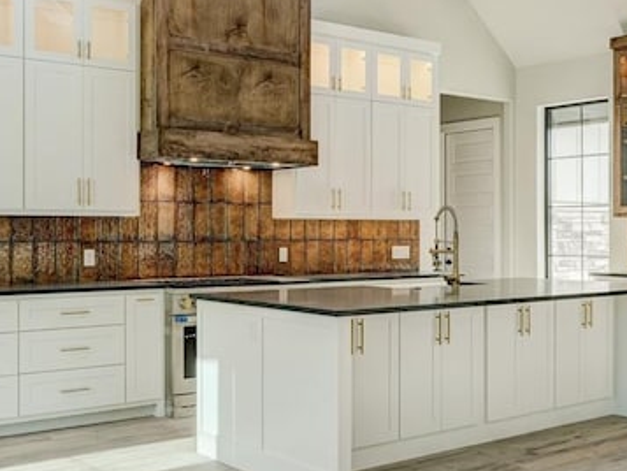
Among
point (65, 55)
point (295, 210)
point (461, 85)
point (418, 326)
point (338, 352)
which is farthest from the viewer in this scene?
point (461, 85)

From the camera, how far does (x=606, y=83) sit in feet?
26.1

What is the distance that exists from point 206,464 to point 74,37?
9.50ft

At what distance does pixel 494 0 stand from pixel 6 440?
5598 millimetres

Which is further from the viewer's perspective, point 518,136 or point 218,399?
point 518,136

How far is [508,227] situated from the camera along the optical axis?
8.87 m

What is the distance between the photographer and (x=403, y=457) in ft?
14.9

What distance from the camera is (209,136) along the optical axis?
605 cm

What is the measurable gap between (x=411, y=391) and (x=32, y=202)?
2.71m

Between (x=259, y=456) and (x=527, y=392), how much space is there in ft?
5.51

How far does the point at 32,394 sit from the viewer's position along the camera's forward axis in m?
5.47

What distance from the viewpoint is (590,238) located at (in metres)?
8.22

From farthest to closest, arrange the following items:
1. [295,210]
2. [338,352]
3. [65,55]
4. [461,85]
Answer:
1. [461,85]
2. [295,210]
3. [65,55]
4. [338,352]

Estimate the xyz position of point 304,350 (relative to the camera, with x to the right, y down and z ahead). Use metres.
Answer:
(-0.04, 0.52, 4.03)

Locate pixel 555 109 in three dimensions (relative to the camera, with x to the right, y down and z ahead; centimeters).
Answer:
(240, -124, 859)

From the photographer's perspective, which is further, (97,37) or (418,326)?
(97,37)

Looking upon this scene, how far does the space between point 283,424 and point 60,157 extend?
2564mm

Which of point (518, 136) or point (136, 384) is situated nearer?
point (136, 384)

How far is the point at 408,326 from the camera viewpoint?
177 inches

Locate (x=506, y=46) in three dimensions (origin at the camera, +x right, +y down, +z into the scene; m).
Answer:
(1.90, -1.86, 8.60)

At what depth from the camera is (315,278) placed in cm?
680

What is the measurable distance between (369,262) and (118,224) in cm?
231

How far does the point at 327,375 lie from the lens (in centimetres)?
387
